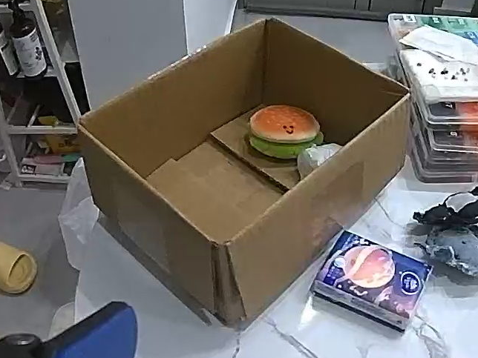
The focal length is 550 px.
(1) To keep a napkin apart from the black hair clip, which side of the photo, right or left, should it be placed on?
A. left
B. right
Solution: A. left
(2) Would a line sliding down from the top of the photo reach the black hair clip before the plush hamburger toy?
A. yes
B. no
Solution: B. no
(3) The black hair clip lands on which side, left or right, if the image is flipped top-to-bottom?
A. left
B. right
Solution: B. right
